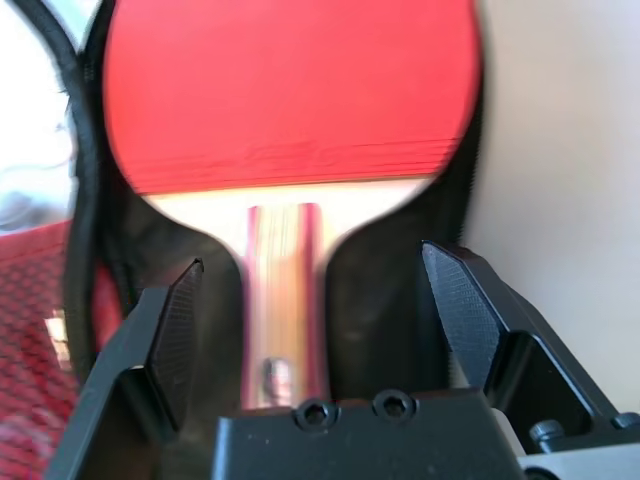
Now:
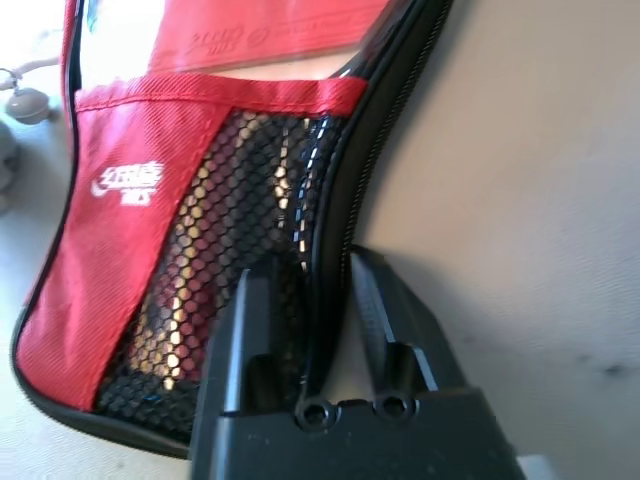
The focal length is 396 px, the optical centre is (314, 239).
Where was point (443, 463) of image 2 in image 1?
on the gripper
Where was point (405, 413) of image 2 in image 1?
on the gripper
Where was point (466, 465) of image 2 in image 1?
on the gripper
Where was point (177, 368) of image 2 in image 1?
out of view
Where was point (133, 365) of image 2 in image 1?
out of view
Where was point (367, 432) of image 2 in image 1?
on the gripper
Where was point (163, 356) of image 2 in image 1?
out of view
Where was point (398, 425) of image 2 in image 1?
on the gripper
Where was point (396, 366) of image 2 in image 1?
on the gripper
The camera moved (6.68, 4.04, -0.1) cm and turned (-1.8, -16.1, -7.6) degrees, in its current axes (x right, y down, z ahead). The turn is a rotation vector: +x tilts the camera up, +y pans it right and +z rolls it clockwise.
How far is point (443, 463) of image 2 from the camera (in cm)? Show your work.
Match in image 1: it moves with the camera, so can't triangulate
Depth by eye: about 5.6 cm
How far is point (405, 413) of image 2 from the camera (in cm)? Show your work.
Match in image 1: it moves with the camera, so can't triangulate
Depth by eye: about 6.3 cm
